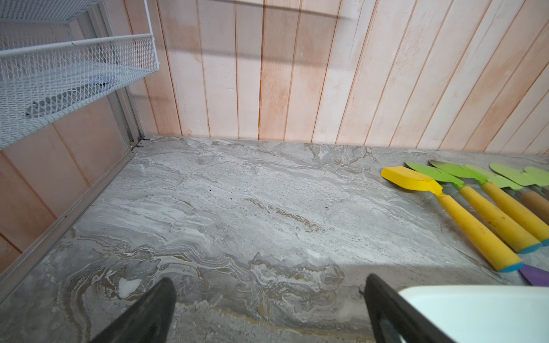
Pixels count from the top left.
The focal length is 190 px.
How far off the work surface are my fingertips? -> 107 millimeters.
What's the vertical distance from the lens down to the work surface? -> 205 millimeters.
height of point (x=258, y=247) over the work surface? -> 0 millimeters.
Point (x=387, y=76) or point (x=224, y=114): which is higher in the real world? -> Point (x=387, y=76).
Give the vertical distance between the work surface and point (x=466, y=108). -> 81 millimeters.
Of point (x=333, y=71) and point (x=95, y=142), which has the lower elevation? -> Point (x=95, y=142).
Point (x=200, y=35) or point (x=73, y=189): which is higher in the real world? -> Point (x=200, y=35).
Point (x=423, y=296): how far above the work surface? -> 69 millimeters.
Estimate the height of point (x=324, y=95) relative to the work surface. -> 90 millimeters.
